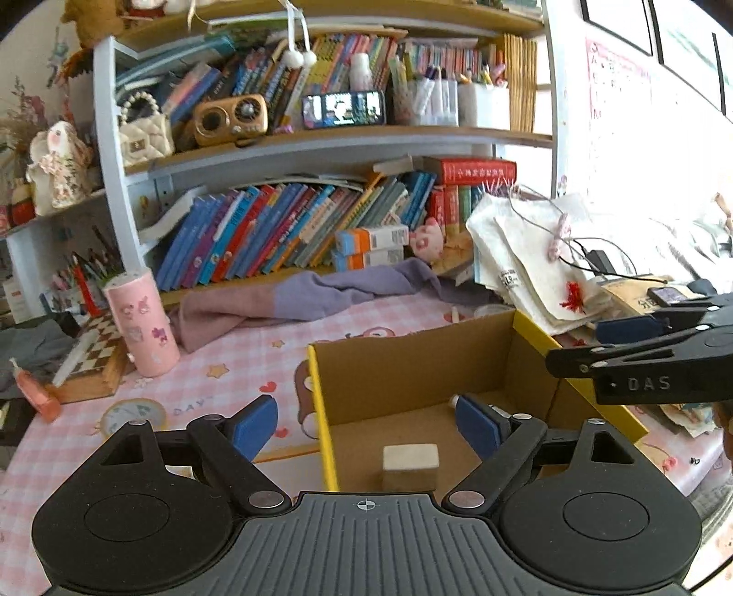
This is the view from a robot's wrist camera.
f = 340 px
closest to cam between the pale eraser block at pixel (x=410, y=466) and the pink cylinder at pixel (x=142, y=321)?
the pale eraser block
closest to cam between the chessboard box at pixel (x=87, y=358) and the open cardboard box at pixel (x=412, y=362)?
the open cardboard box
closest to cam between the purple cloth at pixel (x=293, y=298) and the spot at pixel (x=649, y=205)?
the purple cloth at pixel (x=293, y=298)
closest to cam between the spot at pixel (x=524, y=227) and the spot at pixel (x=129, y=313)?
the spot at pixel (x=129, y=313)
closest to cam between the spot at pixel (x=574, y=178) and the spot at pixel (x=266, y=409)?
the spot at pixel (x=266, y=409)
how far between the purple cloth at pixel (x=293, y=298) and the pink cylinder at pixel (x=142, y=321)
25.7 cm
